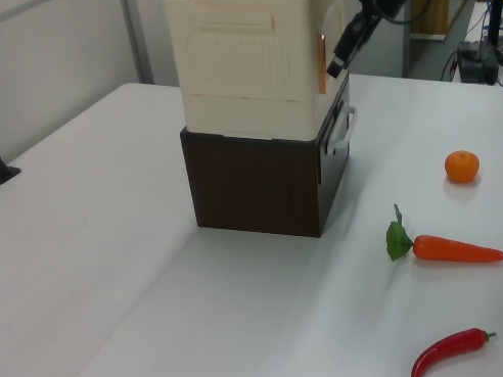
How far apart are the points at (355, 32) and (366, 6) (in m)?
0.045
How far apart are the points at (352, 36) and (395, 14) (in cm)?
8.0
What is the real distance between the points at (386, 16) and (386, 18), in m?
0.004
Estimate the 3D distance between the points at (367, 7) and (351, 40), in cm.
5.4
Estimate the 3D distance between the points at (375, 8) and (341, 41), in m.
0.071
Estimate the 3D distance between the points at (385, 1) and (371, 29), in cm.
5.5
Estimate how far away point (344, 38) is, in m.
0.977
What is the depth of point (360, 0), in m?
0.971
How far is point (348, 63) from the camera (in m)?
1.091
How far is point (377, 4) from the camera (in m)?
0.960
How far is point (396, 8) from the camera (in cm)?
97.2
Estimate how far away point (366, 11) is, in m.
0.971
